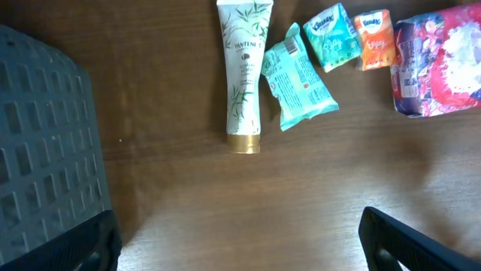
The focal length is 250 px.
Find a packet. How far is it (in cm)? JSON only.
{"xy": [299, 90], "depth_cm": 33.0}
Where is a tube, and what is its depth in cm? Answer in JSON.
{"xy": [244, 14], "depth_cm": 32.2}
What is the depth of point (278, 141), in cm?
38.3
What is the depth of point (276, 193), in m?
0.397
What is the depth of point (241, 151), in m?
0.338
